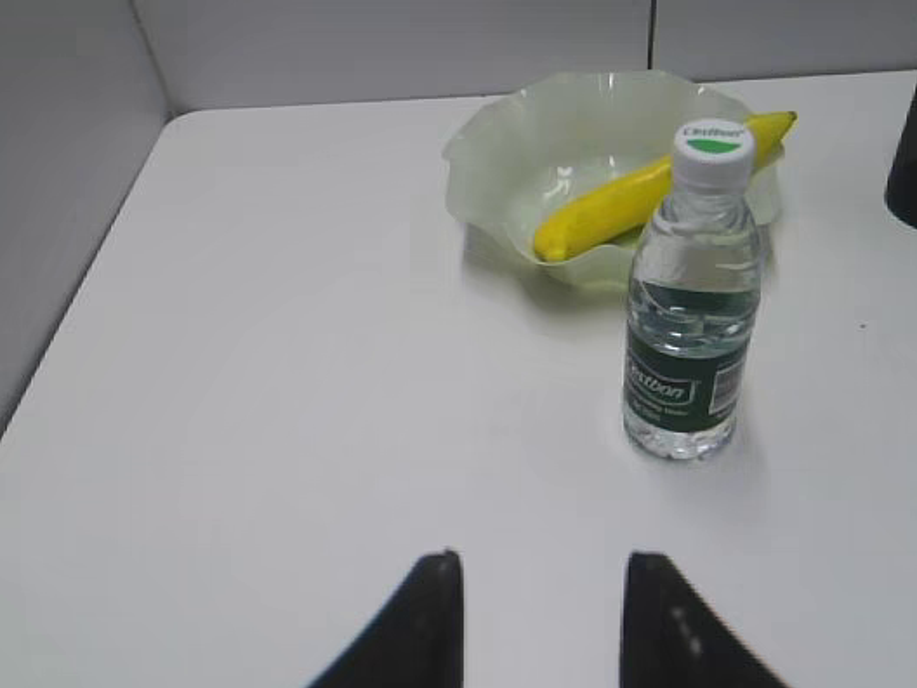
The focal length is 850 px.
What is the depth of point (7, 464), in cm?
46.0
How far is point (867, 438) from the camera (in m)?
0.441
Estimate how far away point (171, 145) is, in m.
0.680
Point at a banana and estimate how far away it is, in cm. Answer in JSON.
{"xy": [619, 207], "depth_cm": 53.7}
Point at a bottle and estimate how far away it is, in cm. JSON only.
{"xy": [697, 264], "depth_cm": 35.0}
